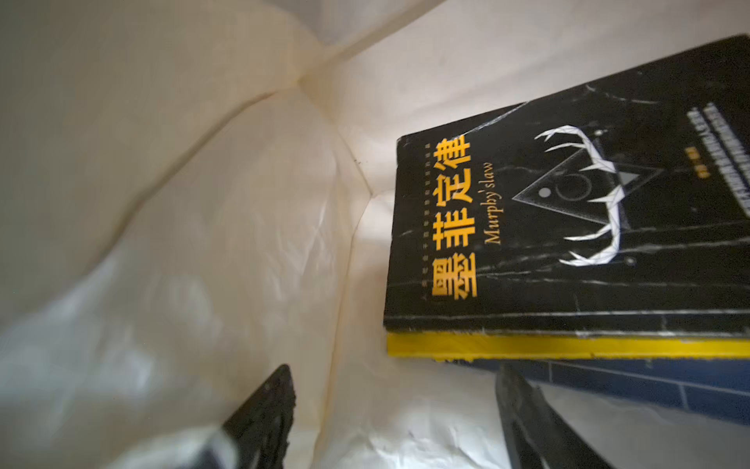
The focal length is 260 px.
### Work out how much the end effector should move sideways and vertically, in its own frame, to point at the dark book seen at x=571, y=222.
Right 3.7 inches, then up 1.2 inches

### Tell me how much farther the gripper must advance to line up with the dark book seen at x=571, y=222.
2.4 inches

